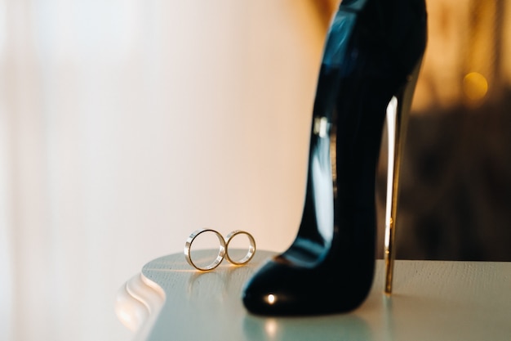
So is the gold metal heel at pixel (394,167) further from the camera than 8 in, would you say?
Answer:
Yes
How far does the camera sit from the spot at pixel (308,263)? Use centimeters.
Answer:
35.6 cm
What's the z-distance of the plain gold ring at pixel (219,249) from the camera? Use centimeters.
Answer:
44.6 cm
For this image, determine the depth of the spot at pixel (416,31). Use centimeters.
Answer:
37.6 cm
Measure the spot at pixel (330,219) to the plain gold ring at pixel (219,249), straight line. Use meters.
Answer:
0.101 m
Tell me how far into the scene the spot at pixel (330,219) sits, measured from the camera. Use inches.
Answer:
14.2 in
